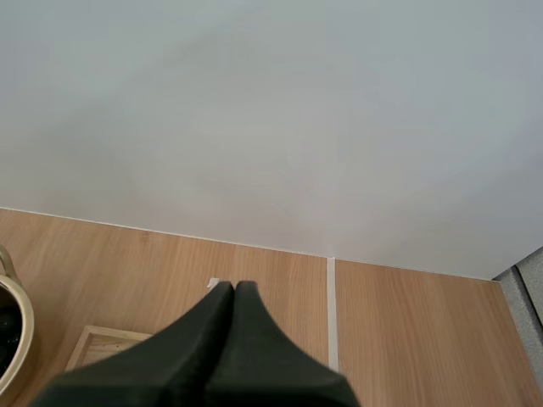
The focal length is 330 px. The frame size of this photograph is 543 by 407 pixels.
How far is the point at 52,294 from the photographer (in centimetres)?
41.0

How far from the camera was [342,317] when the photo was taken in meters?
0.441

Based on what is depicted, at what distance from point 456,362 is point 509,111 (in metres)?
0.322

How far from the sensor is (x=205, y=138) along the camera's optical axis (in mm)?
330

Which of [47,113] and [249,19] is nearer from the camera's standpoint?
[249,19]

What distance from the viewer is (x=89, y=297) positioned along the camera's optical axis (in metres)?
0.415

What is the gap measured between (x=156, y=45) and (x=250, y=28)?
0.253ft

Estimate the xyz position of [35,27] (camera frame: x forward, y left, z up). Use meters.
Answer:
(0.253, 0.185, 0.140)

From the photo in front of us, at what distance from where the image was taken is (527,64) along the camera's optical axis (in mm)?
242

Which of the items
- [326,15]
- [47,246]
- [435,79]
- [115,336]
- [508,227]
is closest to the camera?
[326,15]

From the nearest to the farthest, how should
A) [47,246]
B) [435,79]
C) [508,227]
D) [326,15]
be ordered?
[326,15] < [435,79] < [508,227] < [47,246]

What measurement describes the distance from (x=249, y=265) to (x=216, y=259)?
1.84 inches

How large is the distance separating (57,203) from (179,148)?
0.234m

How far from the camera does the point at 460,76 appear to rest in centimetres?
25.5

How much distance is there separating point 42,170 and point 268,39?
327mm

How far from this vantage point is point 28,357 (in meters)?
0.336

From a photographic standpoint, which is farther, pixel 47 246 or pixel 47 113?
pixel 47 246

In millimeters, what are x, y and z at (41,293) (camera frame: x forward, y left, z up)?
(409, 291, -109)

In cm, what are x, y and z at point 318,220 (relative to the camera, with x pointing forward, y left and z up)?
(42.5, -5.8, -1.8)

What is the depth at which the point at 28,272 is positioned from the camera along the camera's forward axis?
423 mm

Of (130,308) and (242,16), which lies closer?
(242,16)

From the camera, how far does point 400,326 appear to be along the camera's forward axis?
44.3 cm

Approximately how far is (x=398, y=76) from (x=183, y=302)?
1.166 feet
